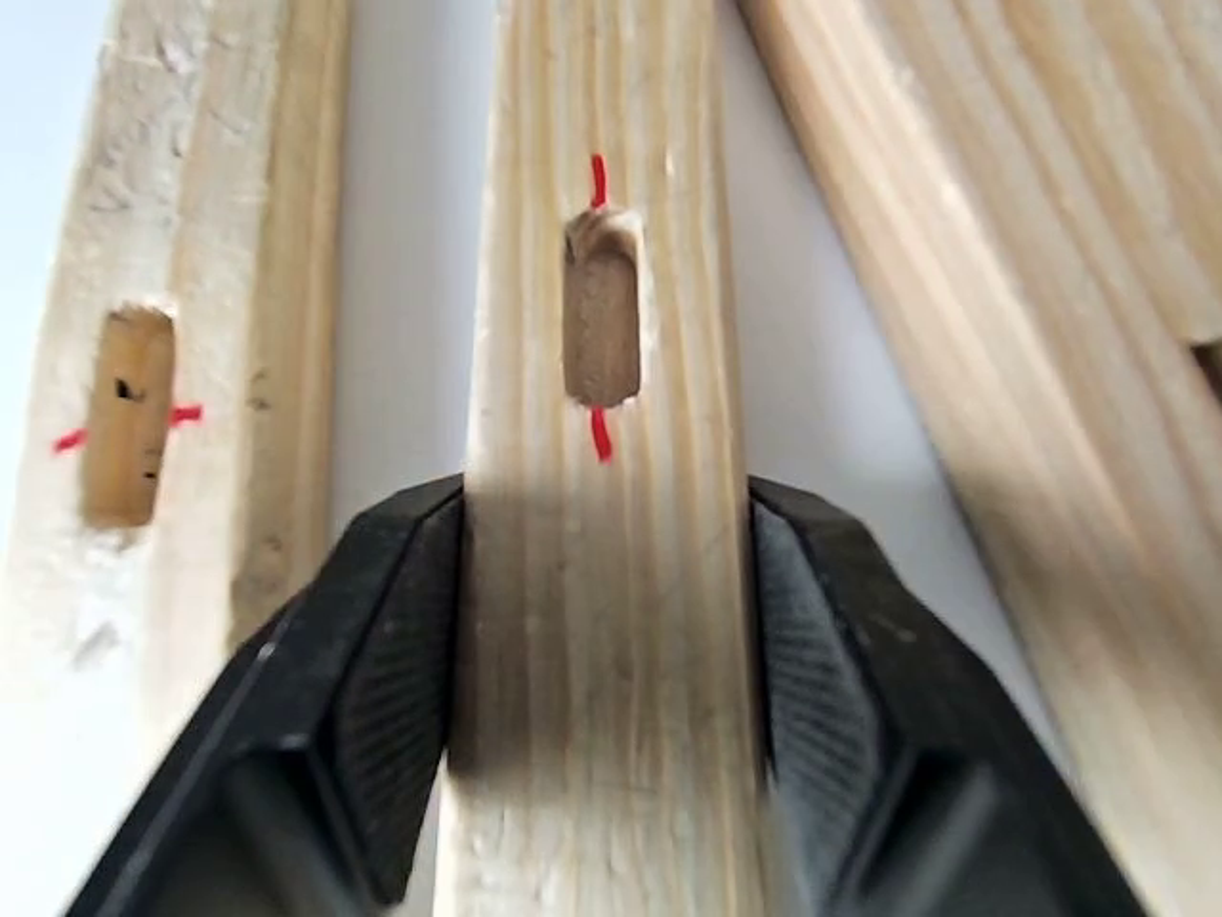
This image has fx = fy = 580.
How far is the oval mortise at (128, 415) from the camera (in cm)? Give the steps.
True size ~ 3.7 cm
Edge pixels: (112, 525), (145, 308)
Size in pixels = sqrt((145 - 112)**2 + (525 - 308)**2) = 219 px
Distance from the camera = focal length * true size / size in pixels = 580 * 3.7 / 219 = 9.8 cm
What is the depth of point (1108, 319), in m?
0.079
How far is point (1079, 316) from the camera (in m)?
0.079
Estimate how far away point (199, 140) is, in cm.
10.4
